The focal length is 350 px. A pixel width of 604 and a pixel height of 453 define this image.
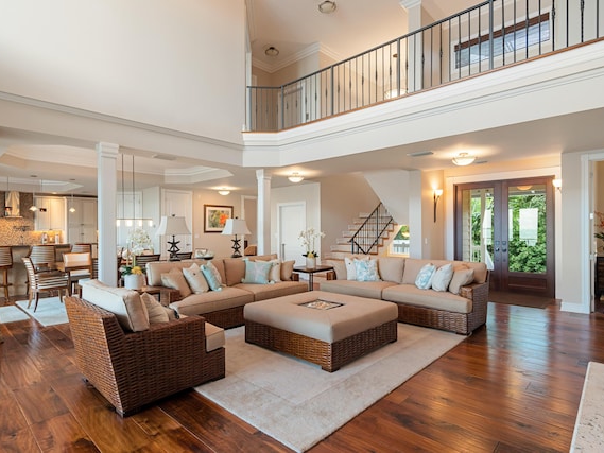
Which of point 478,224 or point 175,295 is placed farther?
point 478,224

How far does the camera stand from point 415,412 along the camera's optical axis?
2.54 metres

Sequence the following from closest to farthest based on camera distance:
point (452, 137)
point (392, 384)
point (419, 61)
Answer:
1. point (392, 384)
2. point (452, 137)
3. point (419, 61)

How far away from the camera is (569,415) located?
8.11 feet

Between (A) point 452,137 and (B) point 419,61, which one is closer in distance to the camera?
(A) point 452,137

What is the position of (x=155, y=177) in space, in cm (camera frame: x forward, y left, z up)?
(897, 382, 127)

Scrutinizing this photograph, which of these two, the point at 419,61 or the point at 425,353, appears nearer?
the point at 425,353

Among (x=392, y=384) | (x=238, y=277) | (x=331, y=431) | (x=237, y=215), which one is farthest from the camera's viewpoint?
(x=237, y=215)

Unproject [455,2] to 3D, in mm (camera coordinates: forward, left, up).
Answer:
(6488, -2851, 4152)

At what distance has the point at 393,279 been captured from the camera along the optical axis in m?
5.56

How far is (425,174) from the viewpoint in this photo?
730 cm

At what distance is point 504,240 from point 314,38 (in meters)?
5.92

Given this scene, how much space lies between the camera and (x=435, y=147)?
5058mm

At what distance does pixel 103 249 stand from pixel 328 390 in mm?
3484

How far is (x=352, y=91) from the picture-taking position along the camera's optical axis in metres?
8.91

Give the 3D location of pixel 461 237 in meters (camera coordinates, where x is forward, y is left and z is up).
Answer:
(7.65, -3.48, -0.23)

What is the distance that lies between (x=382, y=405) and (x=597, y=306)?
18.0 ft

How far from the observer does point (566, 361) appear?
11.4 ft

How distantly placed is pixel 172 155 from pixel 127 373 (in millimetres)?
3781

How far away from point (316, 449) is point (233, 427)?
1.96ft

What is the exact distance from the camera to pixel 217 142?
234 inches

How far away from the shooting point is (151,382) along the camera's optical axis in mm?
2580

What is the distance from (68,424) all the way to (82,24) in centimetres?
447
